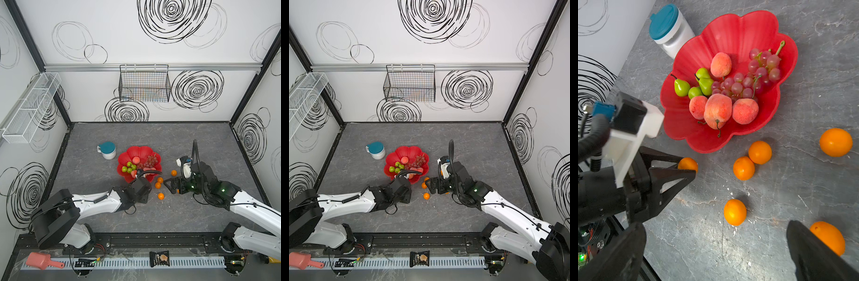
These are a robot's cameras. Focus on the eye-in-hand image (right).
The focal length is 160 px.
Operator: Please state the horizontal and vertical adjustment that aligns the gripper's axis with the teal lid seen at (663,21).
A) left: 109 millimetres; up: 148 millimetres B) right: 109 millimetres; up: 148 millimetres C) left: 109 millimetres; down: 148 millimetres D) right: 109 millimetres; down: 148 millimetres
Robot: A
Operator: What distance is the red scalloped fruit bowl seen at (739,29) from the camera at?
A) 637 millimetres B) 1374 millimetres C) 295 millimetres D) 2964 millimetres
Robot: C
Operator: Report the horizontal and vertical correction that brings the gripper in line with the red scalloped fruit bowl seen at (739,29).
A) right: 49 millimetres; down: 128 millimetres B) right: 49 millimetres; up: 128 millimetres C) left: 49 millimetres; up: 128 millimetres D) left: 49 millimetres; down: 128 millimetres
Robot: B
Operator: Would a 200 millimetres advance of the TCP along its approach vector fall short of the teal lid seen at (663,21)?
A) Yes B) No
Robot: A
